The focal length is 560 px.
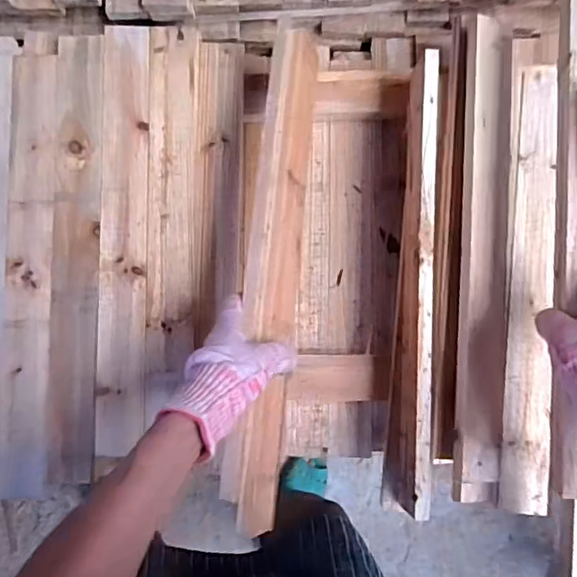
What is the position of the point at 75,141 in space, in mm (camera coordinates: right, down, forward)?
(-238, -164, 631)

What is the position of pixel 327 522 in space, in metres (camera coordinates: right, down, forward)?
(0.052, 0.317, 0.755)

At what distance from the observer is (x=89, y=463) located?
590 mm

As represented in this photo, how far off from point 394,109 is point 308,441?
40.7 cm

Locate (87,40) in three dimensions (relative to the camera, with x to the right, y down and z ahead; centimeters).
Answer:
(-22.8, -28.1, 64.5)

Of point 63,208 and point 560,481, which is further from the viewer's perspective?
point 63,208

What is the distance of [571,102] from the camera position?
551 millimetres

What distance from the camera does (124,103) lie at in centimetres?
64.0

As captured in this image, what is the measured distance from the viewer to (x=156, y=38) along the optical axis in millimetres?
651

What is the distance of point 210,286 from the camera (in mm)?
629

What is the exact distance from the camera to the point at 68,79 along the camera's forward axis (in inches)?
25.15

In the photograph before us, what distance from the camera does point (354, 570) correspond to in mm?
666

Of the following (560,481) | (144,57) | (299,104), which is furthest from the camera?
(144,57)

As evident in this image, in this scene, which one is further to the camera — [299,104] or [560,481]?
[299,104]

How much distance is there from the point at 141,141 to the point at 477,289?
1.316 feet

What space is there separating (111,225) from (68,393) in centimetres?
19.0

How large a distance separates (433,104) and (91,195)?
1.257 ft

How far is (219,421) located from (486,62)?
470mm

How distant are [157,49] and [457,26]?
0.34 meters

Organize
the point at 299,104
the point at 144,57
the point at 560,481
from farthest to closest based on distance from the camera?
the point at 144,57, the point at 299,104, the point at 560,481

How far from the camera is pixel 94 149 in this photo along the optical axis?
24.89 inches

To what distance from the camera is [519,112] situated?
648 mm

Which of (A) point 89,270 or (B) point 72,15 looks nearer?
(A) point 89,270
